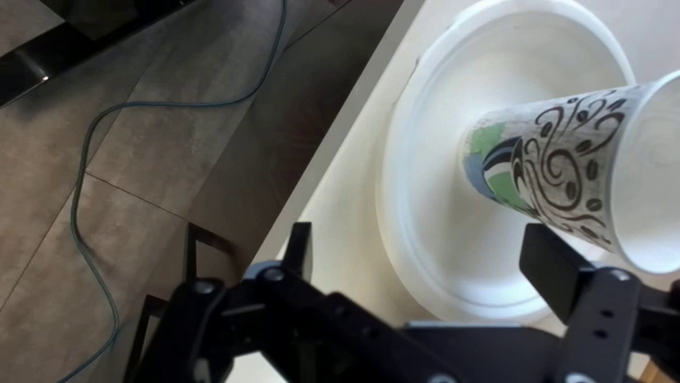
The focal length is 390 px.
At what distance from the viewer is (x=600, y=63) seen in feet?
0.885

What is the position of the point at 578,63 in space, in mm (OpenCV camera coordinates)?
(163, -90, 269)

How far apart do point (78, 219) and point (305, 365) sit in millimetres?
1056

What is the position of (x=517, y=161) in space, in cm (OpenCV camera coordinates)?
(9.2, -1.7, 20.5)

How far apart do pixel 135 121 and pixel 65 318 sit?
52.4cm

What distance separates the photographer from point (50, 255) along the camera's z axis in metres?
0.938

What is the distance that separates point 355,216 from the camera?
0.245 m

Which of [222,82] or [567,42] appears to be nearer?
[567,42]

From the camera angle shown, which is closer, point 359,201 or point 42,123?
point 359,201

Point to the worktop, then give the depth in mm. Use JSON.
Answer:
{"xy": [345, 240], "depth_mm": 245}

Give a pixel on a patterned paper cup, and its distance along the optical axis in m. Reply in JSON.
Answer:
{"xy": [558, 154], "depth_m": 0.179}

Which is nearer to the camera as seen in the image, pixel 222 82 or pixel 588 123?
pixel 588 123

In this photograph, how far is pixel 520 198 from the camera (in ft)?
0.694

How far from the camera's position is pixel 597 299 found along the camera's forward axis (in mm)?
96

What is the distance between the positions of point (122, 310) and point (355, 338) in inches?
44.52

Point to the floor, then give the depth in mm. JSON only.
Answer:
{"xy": [159, 144], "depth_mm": 972}

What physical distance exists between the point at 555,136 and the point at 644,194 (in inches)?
2.18

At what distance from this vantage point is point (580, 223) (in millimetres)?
176

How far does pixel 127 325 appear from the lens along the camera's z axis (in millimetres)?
1024

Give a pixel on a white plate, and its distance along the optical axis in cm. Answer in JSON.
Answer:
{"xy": [425, 233], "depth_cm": 25.9}

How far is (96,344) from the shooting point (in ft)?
3.313
